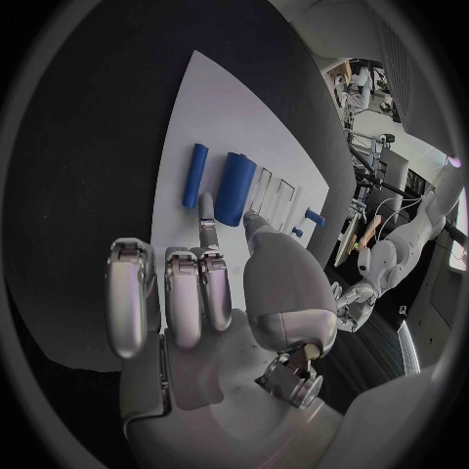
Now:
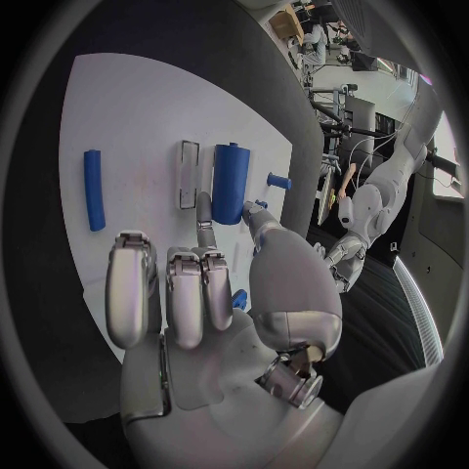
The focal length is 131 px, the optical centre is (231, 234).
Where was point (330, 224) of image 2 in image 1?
[347, 270]
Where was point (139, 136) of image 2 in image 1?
[230, 148]
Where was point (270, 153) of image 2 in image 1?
[311, 191]
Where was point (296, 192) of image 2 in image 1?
[323, 230]
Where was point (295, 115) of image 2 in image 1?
[335, 161]
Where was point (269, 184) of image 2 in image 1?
[306, 216]
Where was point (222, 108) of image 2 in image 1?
[287, 147]
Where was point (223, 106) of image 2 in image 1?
[288, 146]
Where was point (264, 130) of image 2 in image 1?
[311, 171]
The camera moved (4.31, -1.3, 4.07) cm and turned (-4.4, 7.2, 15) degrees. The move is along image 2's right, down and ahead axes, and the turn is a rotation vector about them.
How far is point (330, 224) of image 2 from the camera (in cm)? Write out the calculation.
Same point in image 1: (347, 270)
Lens distortion: too large to triangulate
Estimated depth ~ 184.4 cm
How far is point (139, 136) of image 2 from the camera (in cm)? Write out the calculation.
Same point in image 1: (230, 148)
Lens distortion: too large to triangulate
Estimated depth ~ 8.7 cm
